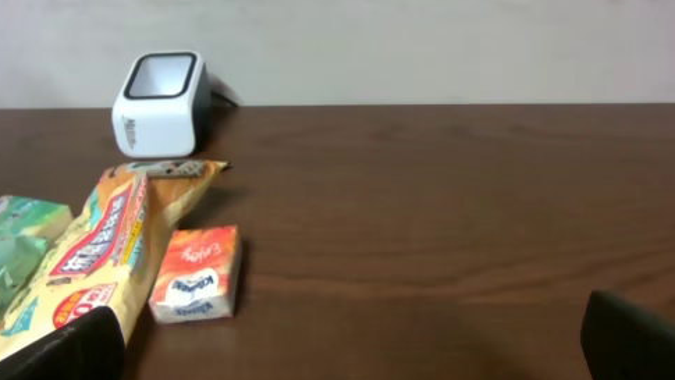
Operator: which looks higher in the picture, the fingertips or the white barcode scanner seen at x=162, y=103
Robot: In the picture, the white barcode scanner seen at x=162, y=103 appears higher than the fingertips.
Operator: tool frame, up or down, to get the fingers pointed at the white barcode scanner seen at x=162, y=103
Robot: Shift down.
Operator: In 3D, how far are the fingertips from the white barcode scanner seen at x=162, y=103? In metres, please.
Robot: My estimate: 0.447 metres.
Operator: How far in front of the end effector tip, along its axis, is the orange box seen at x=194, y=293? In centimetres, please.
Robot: It's 16.3 centimetres.
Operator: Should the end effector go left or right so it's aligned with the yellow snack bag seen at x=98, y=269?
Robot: I'd say left.
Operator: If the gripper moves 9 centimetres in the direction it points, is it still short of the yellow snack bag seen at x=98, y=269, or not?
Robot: Yep
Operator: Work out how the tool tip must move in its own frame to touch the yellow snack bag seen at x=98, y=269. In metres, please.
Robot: It's 0.163 metres to the left, 0.108 metres down and 0.173 metres forward.
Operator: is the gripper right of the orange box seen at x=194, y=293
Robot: Yep
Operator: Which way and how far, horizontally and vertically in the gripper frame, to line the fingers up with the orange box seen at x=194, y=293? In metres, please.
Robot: The sideways and vertical offset from the gripper's axis to the orange box seen at x=194, y=293 is 0.098 metres to the left and 0.119 metres down.
